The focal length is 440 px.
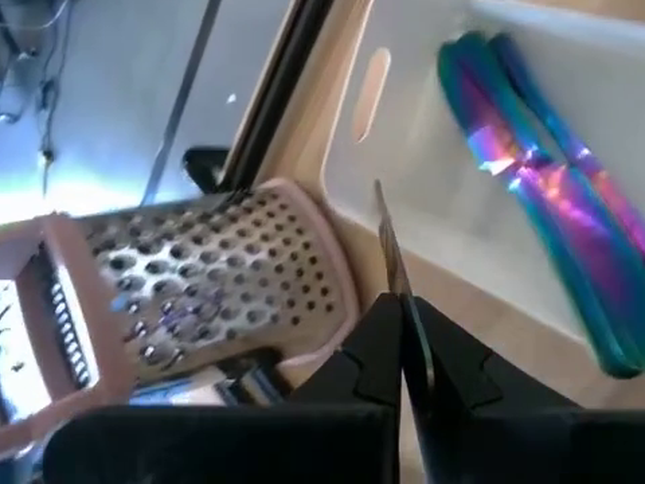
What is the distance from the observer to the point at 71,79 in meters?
2.49

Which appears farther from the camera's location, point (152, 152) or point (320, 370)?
point (152, 152)

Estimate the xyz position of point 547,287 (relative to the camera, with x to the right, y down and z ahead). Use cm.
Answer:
(11.7, 2.3, 21.6)

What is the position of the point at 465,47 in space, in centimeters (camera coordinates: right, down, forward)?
(9.0, -12.1, 26.5)

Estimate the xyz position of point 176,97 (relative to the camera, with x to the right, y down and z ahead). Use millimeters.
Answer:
(-622, -621, 1928)

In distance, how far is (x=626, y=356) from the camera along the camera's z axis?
16.7 cm

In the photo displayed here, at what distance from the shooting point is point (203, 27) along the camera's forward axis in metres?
1.76

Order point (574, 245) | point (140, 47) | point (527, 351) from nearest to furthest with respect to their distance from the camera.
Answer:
1. point (574, 245)
2. point (527, 351)
3. point (140, 47)

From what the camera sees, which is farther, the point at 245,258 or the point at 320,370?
the point at 245,258

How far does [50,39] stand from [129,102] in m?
0.89

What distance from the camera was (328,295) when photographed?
1.093 ft

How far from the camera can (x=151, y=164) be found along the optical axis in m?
2.12

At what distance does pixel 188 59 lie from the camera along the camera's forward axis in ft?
6.05

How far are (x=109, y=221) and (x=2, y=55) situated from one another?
10.688ft

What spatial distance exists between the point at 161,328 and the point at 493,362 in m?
0.22

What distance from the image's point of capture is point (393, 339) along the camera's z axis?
0.08 metres

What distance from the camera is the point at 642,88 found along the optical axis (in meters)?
0.22

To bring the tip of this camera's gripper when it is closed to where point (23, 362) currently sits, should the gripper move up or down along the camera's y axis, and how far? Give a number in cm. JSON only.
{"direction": "down", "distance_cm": 4.1}

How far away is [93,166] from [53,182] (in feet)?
1.73

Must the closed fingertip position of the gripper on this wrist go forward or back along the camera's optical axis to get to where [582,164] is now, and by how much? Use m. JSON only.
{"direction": "forward", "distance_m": 0.094}

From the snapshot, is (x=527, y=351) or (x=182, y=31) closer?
(x=527, y=351)

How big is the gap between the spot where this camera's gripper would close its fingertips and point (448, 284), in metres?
0.22

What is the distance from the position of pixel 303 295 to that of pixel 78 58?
2.67m

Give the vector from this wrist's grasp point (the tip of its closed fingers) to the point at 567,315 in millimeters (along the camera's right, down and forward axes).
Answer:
(96, 14, 86)

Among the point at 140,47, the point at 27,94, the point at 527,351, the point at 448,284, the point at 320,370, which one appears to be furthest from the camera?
the point at 27,94

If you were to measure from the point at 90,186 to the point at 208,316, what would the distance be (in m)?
2.58

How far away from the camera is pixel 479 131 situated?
0.817 feet
